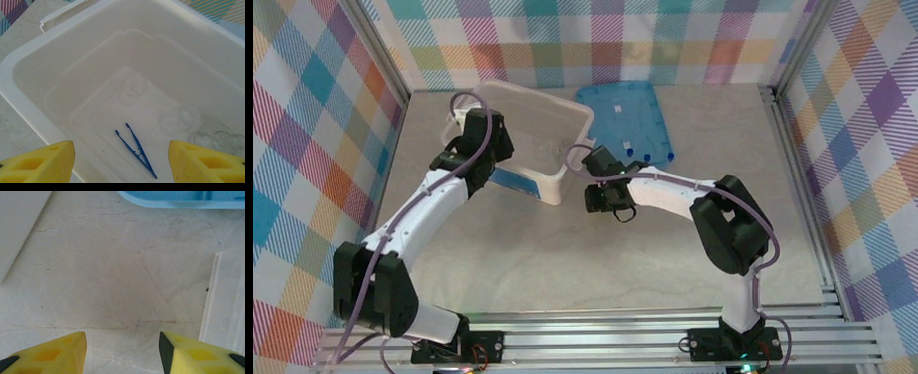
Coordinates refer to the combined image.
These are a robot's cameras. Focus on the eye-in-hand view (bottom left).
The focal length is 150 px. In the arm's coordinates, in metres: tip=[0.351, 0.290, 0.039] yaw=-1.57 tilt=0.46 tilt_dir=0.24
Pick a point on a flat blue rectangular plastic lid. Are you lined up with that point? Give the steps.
Flat blue rectangular plastic lid: pixel (180, 198)
Where the gripper would land: (126, 327)
Offset right in the image ≈ 0.039 m
Offset up in the image ≈ 0.092 m
Image right, in the arm's axes = (cos(yaw), sin(yaw)) = (cos(-1.57), sin(-1.57)) = (0.001, -1.000)
Image up, in the arm's axes = (-sin(yaw), cos(yaw)) = (1.000, 0.001)
Move = offset right * image right + offset up * image up = 0.039 * (0.001, -1.000) + 0.092 * (1.000, 0.001) = (0.092, -0.039) m
New position = tip + move = (0.351, 0.290) + (0.092, -0.039) = (0.443, 0.251) m
Length of the move = sqrt(0.092^2 + (-0.039)^2) = 0.100 m
Lined up (within 0.02 m)? 0.100 >= 0.02, so no
